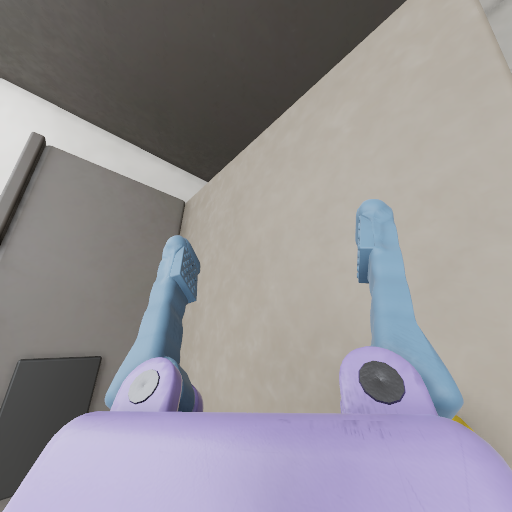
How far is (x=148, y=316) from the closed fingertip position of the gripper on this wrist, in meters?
0.08

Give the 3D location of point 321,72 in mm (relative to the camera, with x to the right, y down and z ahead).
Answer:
(248, -696, 803)

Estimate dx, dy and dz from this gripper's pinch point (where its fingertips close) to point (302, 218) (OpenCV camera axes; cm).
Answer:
(9.7, -7.3, 34.4)

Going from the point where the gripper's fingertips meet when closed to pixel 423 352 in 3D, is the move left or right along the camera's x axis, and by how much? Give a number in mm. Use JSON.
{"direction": "right", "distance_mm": 34}

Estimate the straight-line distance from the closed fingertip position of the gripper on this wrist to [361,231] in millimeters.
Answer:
55

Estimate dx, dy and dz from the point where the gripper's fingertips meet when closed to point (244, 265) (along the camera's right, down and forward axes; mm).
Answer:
(-41, 39, 470)

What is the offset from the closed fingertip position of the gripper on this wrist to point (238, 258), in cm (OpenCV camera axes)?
(-6.1, 1.9, 50.2)

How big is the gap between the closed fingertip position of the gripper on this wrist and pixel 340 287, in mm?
282

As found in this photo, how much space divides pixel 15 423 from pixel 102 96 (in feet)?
4.09

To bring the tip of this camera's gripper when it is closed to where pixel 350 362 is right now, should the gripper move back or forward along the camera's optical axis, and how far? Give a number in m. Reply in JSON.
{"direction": "back", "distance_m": 0.081}

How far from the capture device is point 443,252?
27.6 centimetres

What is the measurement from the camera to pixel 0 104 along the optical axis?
874 mm

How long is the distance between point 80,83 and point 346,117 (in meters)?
1.12

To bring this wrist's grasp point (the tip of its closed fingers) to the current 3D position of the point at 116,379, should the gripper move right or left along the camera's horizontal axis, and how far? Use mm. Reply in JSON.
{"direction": "left", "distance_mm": 54}

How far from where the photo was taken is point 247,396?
47.5 cm

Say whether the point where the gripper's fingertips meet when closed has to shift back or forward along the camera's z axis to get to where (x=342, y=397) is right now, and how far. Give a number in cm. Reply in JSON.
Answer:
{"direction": "back", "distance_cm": 8.6}

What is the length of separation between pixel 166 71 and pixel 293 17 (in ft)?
1.63

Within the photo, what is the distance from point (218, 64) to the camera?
2.619 ft

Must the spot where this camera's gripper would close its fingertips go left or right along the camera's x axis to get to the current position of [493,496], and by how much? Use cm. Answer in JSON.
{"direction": "right", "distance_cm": 2.1}

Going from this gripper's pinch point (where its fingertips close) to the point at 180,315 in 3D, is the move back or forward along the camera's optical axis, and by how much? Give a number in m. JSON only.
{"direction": "back", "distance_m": 0.030}
